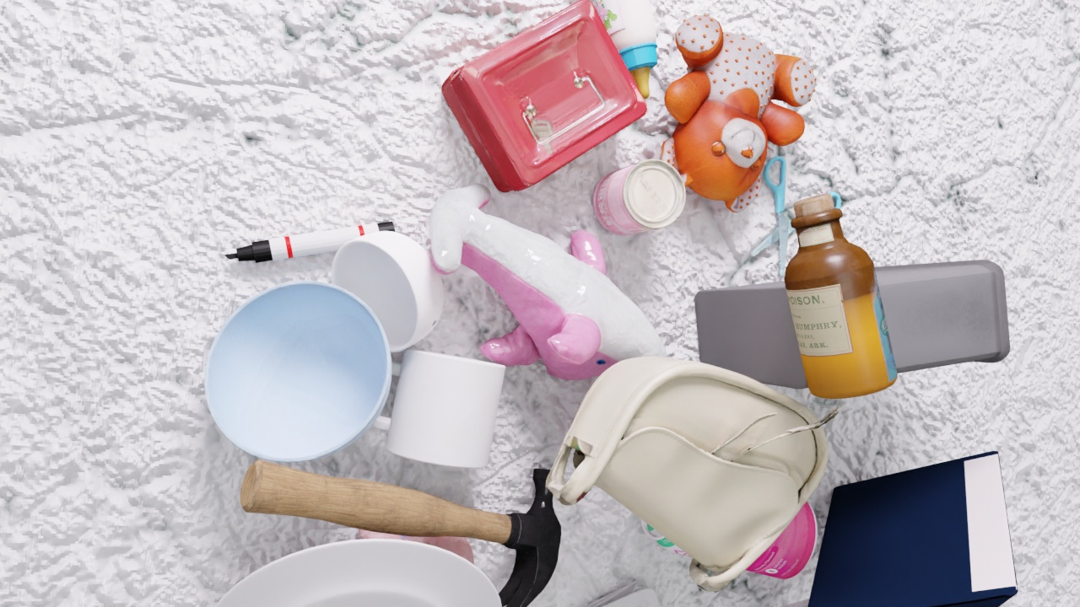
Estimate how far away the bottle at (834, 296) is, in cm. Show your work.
Edge pixels: (812, 196), (856, 397)
Real size across the view ≈ 16.3 cm
Size in pixels = √((856 - 812)² + (397 - 196)²) = 206 px
Focal length ≈ 770 px
Distance = focal length · real size / size in pixels = 770 · 16.3 / 206 = 60.9 cm
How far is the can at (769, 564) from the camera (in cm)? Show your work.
Edge pixels: (654, 539), (816, 518)
Real size across the view ≈ 16.5 cm
Size in pixels = √((816 - 654)² + (539 - 518)²) = 163 px
Distance = focal length · real size / size in pixels = 770 · 16.5 / 163 = 77.9 cm
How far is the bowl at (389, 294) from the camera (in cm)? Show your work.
Edge pixels: (348, 241), (428, 334)
Real size across the view ≈ 10.7 cm
Size in pixels = √((428 - 348)² + (334 - 241)²) = 123 px
Distance = focal length · real size / size in pixels = 770 · 10.7 / 123 = 67.0 cm
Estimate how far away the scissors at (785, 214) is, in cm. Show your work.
Edge pixels: (822, 171), (778, 276)
Real size across the view ≈ 12.4 cm
Size in pixels = √((822 - 778)² + (276 - 171)²) = 114 px
Distance = focal length · real size / size in pixels = 770 · 12.4 / 114 = 83.8 cm
